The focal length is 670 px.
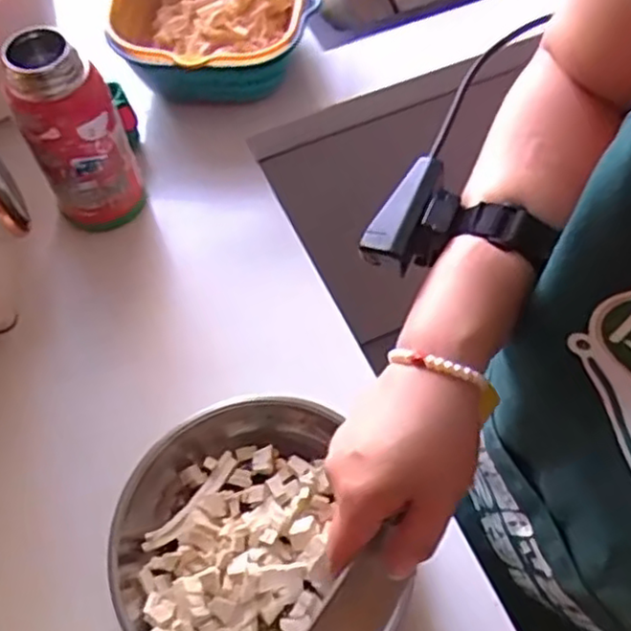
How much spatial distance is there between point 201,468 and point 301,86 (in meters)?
0.462

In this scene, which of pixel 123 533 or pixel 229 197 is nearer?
pixel 123 533

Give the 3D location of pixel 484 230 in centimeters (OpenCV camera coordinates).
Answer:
(9.5, -4.8, 37.8)

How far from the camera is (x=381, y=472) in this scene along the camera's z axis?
342mm

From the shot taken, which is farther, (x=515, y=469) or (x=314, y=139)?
(x=314, y=139)

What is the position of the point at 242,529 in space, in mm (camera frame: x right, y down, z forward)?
(-54, 159, 495)

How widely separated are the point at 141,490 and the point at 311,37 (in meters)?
0.538

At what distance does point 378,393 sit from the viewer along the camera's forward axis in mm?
384

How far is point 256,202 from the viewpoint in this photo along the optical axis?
2.712 ft

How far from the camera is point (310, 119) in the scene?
0.753 m

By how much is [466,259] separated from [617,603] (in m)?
0.228

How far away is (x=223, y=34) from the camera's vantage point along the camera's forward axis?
74.9 cm

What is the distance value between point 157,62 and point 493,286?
46.4 centimetres

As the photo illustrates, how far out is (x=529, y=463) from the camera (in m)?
0.446

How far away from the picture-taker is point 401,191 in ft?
1.342

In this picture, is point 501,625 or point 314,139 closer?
point 501,625

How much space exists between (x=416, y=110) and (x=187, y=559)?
58.1 centimetres

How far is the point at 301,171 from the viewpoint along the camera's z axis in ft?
2.689

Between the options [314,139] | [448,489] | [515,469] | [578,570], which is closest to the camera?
[448,489]

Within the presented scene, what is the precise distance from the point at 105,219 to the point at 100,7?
1.915ft

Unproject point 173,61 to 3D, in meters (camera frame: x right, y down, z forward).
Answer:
(-0.141, -0.252, 0.672)

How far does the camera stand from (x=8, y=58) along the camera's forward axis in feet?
1.697

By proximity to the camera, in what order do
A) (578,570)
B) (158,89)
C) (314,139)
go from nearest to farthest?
(578,570)
(158,89)
(314,139)
